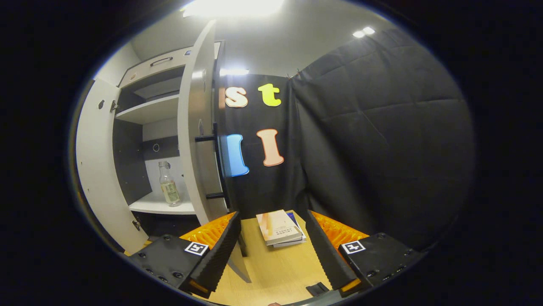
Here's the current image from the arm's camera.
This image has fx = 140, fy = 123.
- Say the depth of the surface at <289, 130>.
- 109.0 centimeters
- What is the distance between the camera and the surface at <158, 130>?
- 51.3 centimeters
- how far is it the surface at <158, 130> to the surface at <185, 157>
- 64.8 centimeters
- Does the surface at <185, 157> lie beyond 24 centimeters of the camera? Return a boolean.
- false
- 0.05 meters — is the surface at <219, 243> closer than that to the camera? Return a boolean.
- false
